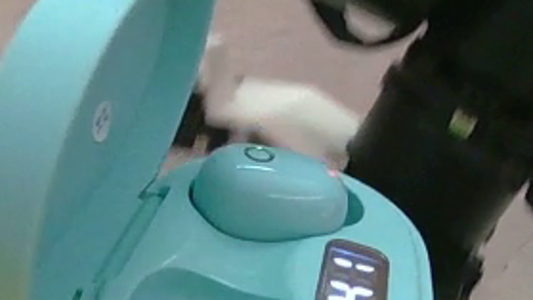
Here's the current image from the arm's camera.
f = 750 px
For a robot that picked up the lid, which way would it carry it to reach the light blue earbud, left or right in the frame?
right
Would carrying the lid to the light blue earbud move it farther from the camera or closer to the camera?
farther
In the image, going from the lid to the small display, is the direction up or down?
down
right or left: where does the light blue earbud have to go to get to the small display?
right
